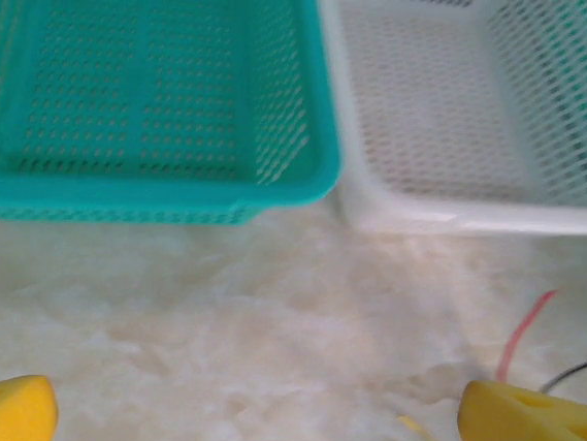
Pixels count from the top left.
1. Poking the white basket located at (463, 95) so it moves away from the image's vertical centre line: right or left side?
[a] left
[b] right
[a] left
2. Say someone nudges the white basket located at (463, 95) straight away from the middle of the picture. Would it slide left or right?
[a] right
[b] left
[a] right
